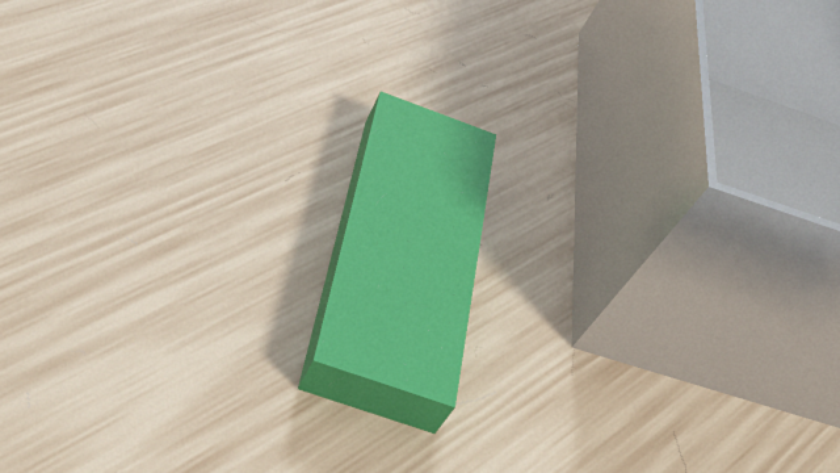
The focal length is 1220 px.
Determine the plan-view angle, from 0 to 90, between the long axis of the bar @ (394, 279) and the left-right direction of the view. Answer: 81 deg
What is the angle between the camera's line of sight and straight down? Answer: 42 deg
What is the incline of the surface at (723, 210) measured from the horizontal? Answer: 90 deg
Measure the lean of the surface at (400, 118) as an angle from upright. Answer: 90 deg
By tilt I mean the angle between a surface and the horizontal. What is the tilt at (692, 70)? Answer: 90 deg
